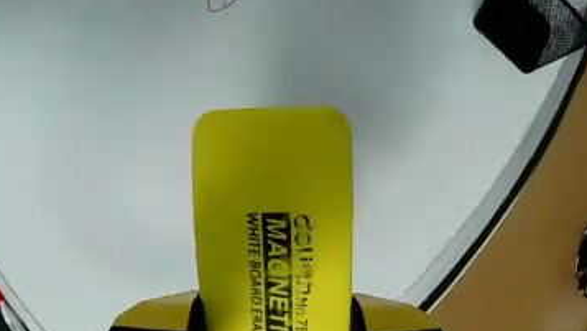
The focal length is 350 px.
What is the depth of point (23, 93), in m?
0.254
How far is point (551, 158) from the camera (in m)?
0.244
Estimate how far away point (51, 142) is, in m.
0.249
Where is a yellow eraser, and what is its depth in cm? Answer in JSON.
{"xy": [270, 168], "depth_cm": 9.5}
